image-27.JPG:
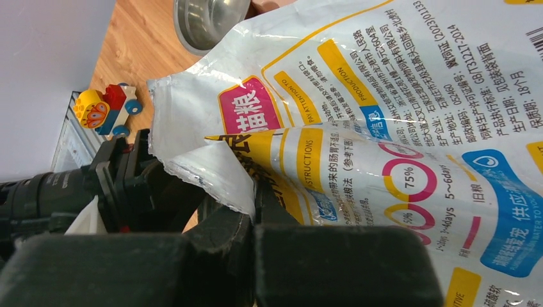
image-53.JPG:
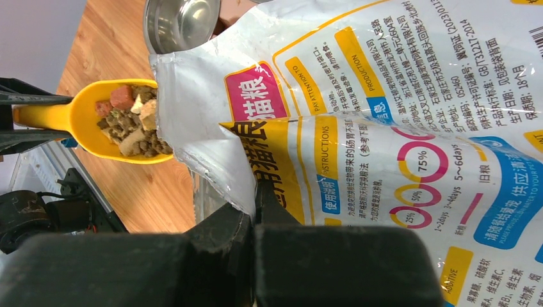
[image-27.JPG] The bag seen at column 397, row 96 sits 0.126 meters from the camera.
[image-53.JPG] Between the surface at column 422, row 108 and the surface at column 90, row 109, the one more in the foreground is the surface at column 422, row 108.
